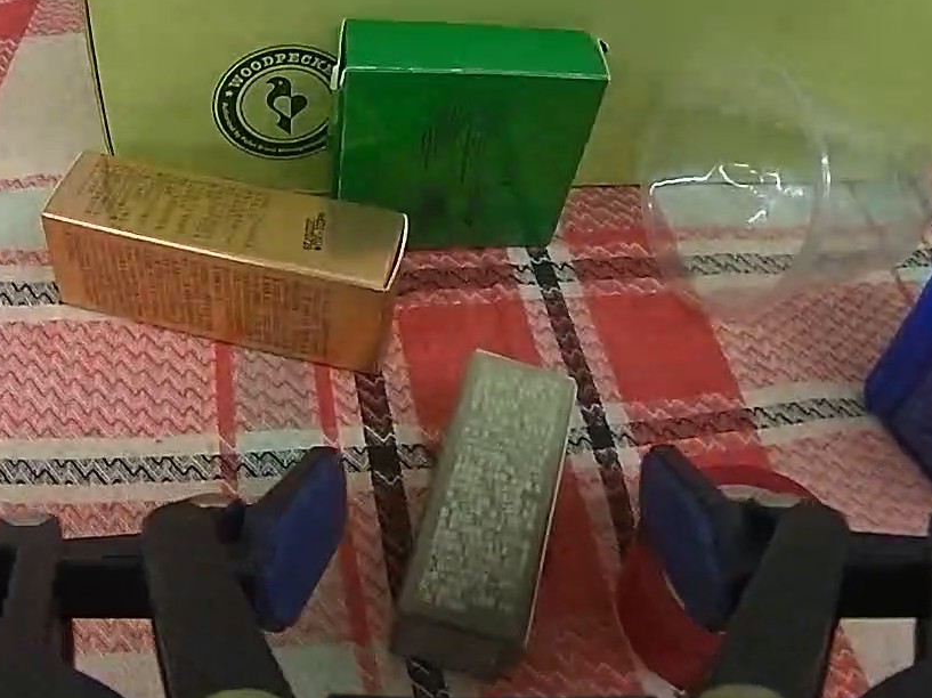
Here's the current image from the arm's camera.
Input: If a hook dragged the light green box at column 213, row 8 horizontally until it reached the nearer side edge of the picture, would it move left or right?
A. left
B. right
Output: A.
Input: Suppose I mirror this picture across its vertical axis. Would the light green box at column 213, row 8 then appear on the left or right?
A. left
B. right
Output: B.
